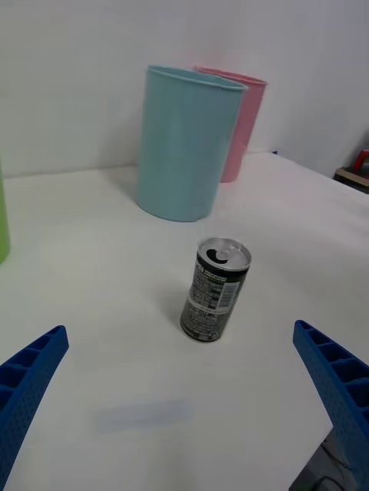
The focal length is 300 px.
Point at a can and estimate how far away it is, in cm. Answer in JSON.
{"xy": [219, 273], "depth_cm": 27.0}
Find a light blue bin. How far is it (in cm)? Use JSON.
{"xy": [187, 130], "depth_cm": 44.3}
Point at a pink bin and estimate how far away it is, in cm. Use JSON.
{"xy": [250, 104], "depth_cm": 63.8}
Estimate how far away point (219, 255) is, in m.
0.29
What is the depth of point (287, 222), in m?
0.61
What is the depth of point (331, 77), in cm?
105.7
